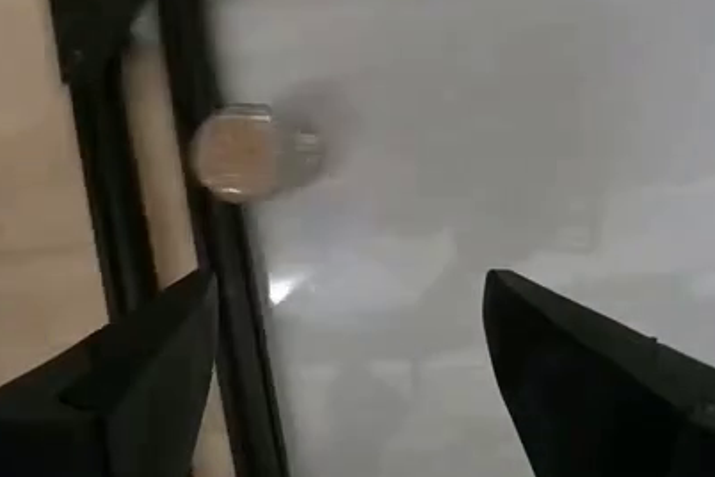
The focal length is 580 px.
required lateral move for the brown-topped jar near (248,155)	Left
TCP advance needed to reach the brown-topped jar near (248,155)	5.1 in
